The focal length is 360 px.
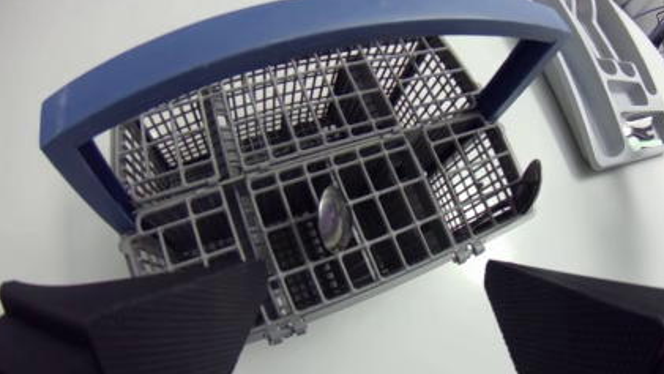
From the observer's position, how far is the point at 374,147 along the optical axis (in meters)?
0.19

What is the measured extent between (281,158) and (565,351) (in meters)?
0.15

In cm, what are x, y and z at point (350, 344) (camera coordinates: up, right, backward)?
(-12.4, 1.2, -26.1)

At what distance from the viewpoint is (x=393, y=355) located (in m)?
0.26

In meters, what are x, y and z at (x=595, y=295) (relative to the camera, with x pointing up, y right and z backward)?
(-0.022, 0.050, -0.053)

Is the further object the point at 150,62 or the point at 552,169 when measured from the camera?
the point at 552,169

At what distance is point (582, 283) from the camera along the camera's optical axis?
0.06 m

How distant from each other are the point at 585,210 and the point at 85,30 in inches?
24.68

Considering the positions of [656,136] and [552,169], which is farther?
[656,136]

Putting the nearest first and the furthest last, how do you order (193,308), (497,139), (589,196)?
(193,308)
(497,139)
(589,196)

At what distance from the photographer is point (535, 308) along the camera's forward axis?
2.95 inches

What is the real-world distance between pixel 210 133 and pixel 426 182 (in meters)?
0.12

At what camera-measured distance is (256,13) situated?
0.276ft

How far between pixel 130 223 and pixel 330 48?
121mm

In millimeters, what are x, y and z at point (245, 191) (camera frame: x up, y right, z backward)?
(-2, -42, -167)

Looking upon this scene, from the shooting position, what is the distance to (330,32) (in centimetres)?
8.5

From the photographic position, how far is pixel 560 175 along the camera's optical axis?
349 mm

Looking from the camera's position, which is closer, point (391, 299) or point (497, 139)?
point (497, 139)

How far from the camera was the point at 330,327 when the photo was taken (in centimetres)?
26.4

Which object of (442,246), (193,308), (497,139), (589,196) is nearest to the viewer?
(193,308)

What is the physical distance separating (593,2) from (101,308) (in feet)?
2.37

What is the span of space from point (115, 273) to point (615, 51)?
0.79 meters

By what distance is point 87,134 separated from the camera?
0.08 metres
